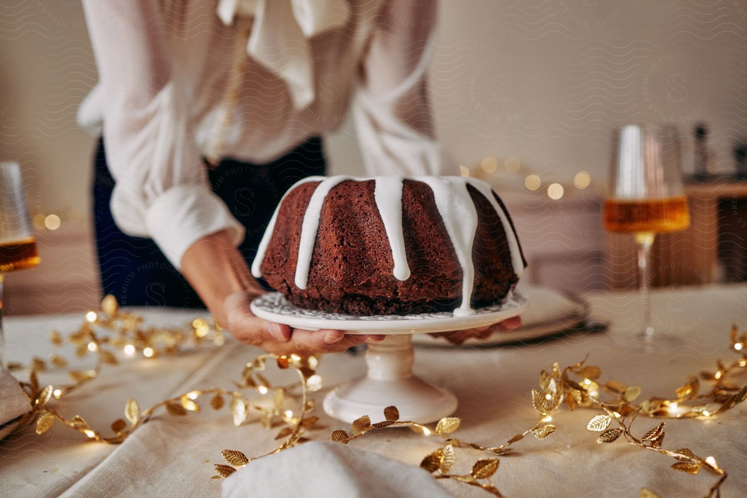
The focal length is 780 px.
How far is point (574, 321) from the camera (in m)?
0.940
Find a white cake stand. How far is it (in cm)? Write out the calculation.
Location: (386, 355)
Edges: (252, 310), (521, 313)
Apparent size = sqrt((521 - 252)**2 + (313 - 310)**2) = 269 px
Physical size ~ 23.9 cm
Depth = focal length * physical size / apparent size = 780 * 23.9 / 269 = 69.3 cm
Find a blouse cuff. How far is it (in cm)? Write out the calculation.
Location: (188, 219)
Edges: (145, 224), (232, 216)
Apparent size = sqrt((232 - 145)**2 + (224 - 216)**2) = 87 px
Physical size ~ 9.0 cm
Depth = focal length * physical size / apparent size = 780 * 9.0 / 87 = 80.7 cm
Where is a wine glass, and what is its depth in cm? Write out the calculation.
Location: (646, 203)
Edges: (646, 125), (650, 348)
Apparent size = sqrt((650 - 646)**2 + (348 - 125)**2) = 223 px
Physical size ~ 26.8 cm
Depth = focal length * physical size / apparent size = 780 * 26.8 / 223 = 93.7 cm
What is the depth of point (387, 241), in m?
0.644
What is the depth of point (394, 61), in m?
0.951
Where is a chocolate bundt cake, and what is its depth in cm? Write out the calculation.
Location: (391, 246)
Edges: (261, 243), (518, 246)
Apparent size = sqrt((518 - 261)**2 + (246 - 243)**2) = 257 px
Physical size ~ 21.6 cm
Depth = focal length * physical size / apparent size = 780 * 21.6 / 257 = 65.6 cm
